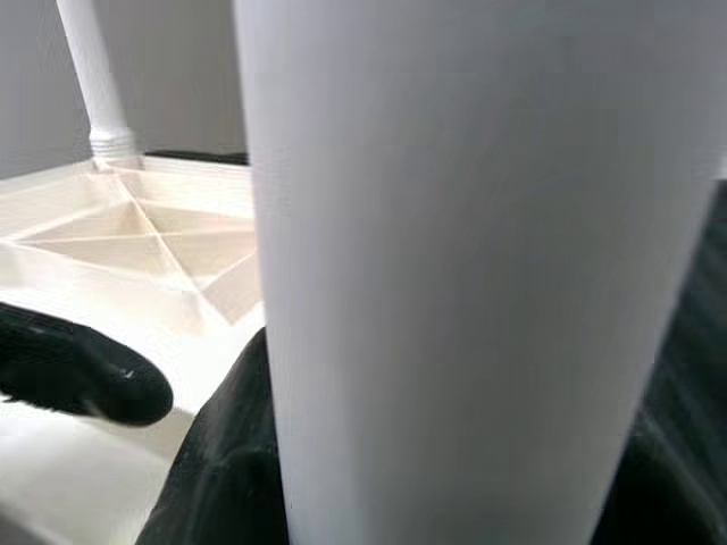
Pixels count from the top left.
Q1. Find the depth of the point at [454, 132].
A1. 4.0cm or so.

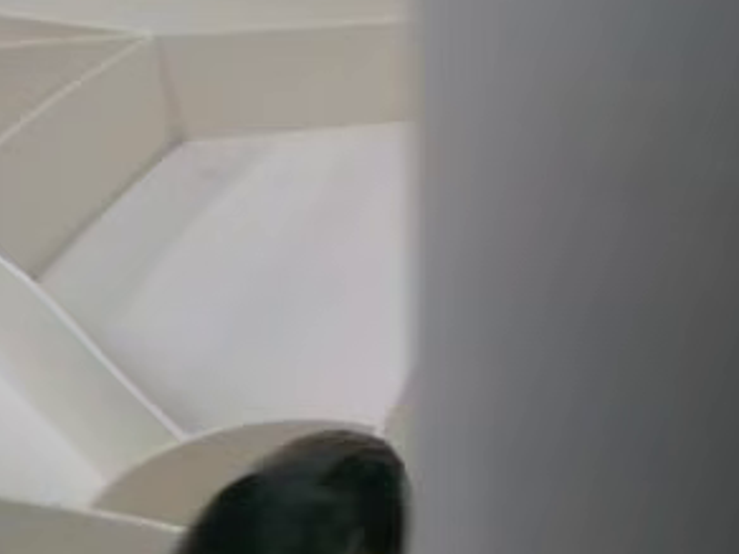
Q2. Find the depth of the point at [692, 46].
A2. 4.5cm or so.

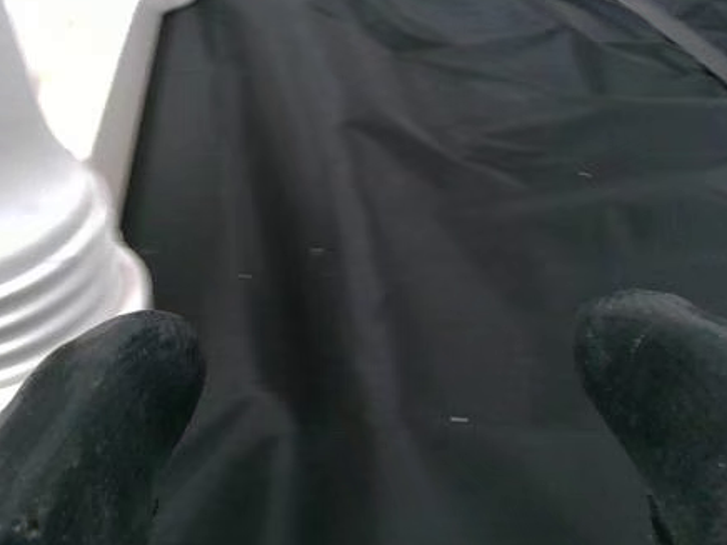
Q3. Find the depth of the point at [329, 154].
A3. 26.7cm or so.

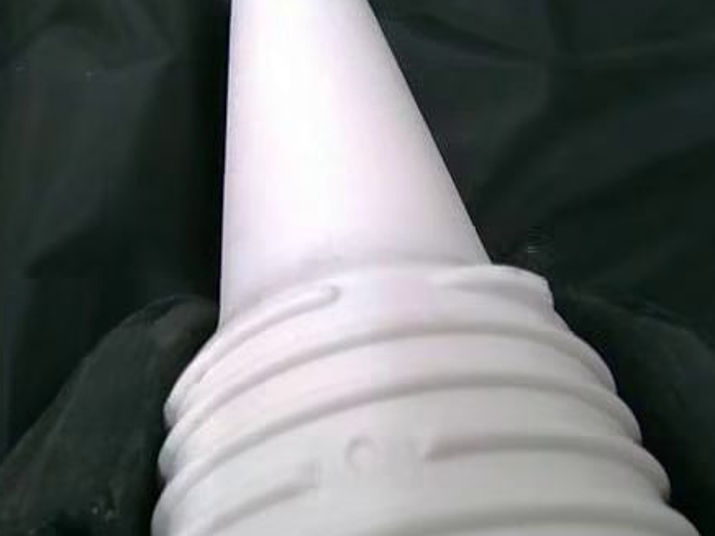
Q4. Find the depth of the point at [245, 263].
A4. 8.7cm or so.

